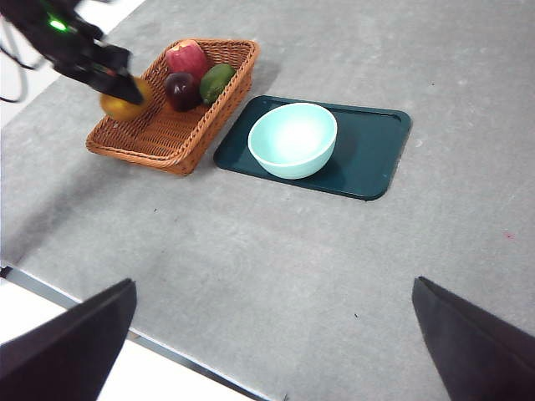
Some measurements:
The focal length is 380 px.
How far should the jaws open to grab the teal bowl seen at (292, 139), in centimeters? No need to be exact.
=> Around 12 centimeters
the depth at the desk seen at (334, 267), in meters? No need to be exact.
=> Around 0.44 meters
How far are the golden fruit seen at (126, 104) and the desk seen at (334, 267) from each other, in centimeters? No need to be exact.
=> Around 39 centimeters
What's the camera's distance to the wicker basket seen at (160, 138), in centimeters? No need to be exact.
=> Around 64 centimeters
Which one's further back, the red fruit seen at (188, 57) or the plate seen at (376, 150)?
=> The red fruit
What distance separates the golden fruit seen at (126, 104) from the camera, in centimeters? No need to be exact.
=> Around 57 centimeters
